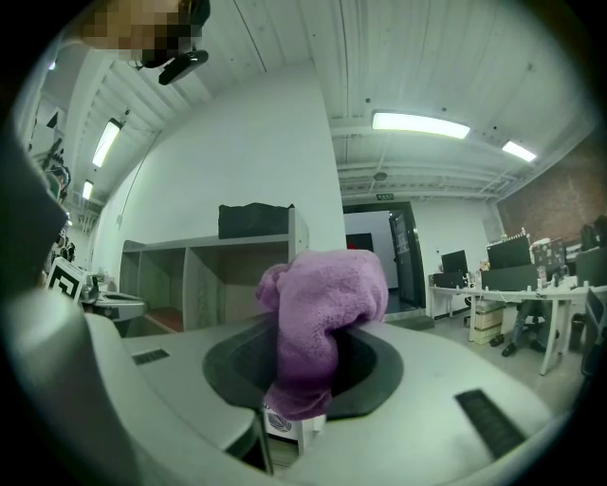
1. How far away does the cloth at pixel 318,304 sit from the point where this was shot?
7.7 cm
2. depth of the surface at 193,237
45.3 cm
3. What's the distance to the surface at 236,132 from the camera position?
56.5 cm
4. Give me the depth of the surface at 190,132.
75.0 cm
